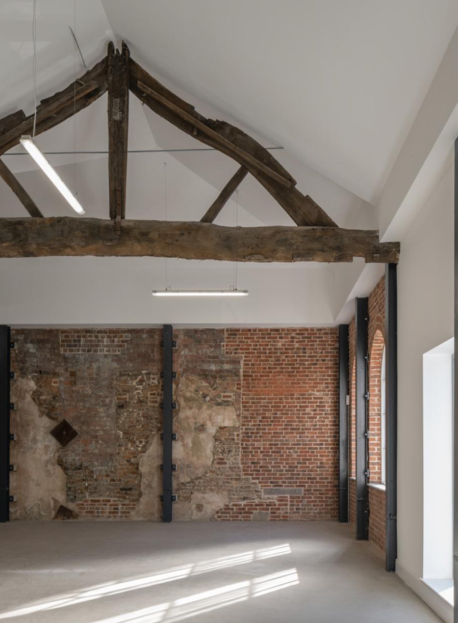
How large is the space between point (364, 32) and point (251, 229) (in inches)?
108

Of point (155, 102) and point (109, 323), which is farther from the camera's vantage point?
point (109, 323)

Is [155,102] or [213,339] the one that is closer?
[155,102]

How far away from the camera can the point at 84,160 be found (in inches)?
395

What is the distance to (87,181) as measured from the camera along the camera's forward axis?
10469mm

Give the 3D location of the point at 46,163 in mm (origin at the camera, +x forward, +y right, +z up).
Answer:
(5890, -1428, 1155)

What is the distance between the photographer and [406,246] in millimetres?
7768

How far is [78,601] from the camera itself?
6.83m

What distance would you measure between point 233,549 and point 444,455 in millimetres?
3522

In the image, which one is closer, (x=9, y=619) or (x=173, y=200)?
(x=9, y=619)

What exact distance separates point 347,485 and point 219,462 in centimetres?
199

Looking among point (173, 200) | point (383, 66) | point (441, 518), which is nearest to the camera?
point (383, 66)

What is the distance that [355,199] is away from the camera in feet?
30.1

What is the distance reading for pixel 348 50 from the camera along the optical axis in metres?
5.75

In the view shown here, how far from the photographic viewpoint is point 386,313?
26.9ft

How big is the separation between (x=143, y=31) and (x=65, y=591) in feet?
17.7

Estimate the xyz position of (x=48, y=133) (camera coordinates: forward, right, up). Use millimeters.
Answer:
(9140, -2189, 2167)

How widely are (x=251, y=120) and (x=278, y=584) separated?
4727mm

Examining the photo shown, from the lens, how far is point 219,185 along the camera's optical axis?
10.5 metres

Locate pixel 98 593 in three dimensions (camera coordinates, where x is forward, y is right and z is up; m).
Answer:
(7.15, -1.21, -2.60)

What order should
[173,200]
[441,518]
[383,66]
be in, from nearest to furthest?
[383,66] → [441,518] → [173,200]

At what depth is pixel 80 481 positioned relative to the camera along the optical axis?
469 inches

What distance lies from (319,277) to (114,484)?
14.8ft
